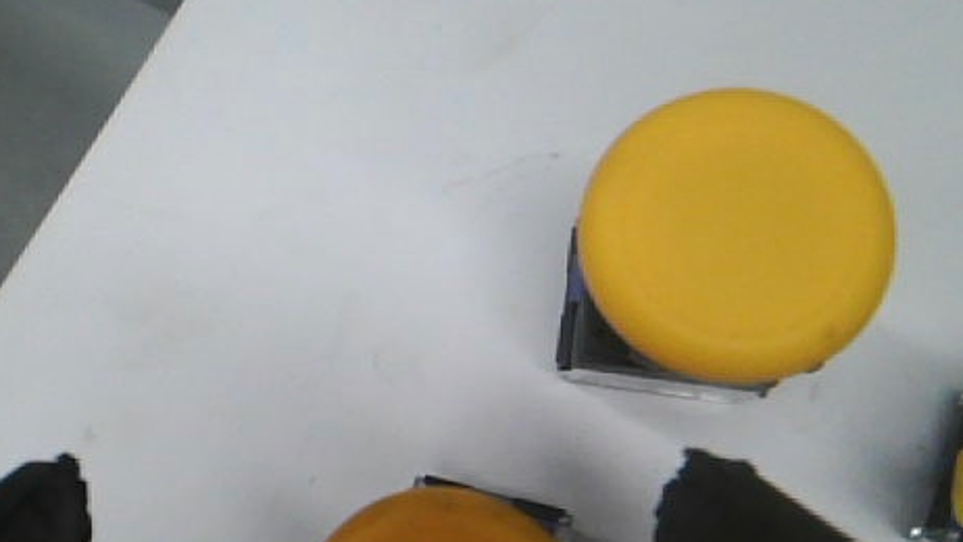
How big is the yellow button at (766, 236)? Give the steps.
Actual size ≈ 3.9 cm
Endpoints: (578, 236), (895, 236)
Size in the image = 895 − 578 = 317 px
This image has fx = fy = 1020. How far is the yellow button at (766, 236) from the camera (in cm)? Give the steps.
Distance from the camera = focal length × actual size / size in the image = 1020 × 3.9 / 317 = 12.5 cm
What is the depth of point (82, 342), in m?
0.218
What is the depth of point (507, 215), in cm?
21.2
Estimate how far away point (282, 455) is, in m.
0.208
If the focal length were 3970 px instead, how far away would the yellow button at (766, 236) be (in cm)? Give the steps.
Distance from the camera = focal length × actual size / size in the image = 3970 × 3.9 / 317 = 48.8 cm
